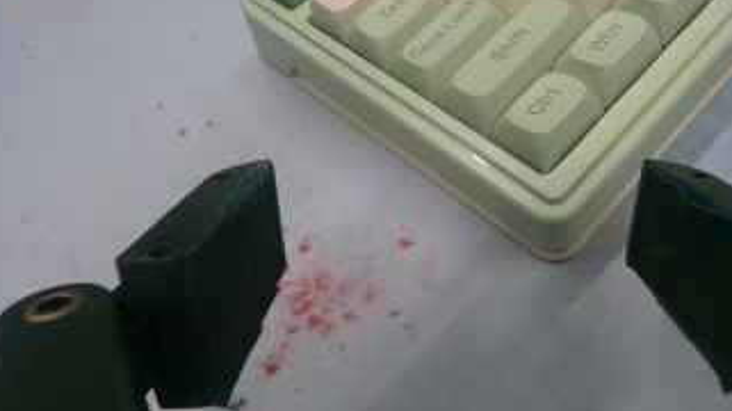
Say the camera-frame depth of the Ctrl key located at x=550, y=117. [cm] 11.3 cm
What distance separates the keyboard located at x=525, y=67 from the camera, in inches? 4.8 in
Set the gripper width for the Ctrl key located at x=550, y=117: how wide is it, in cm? 2.2 cm
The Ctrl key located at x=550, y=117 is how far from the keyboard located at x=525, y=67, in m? 0.018 m
